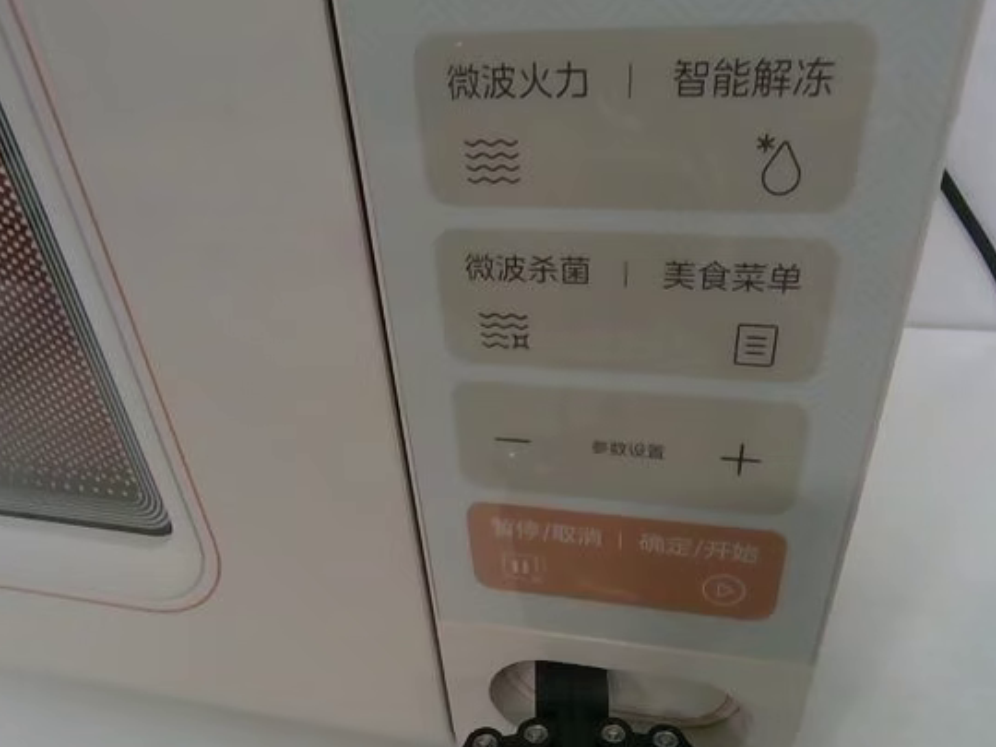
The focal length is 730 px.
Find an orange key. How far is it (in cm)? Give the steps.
Position in the image: (615, 561)
Edges: (468, 545), (780, 577)
Span in the image = √((780 - 468)² + (577 - 545)²) = 314 px
Actual span ≈ 6.0 cm
Depth = focal length · actual span / span in the image = 730 · 6.0 / 314 = 13.9 cm
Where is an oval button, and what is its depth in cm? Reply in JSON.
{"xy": [701, 698], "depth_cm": 15.8}
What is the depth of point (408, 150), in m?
0.104
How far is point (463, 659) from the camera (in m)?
0.165
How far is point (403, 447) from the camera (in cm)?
13.6
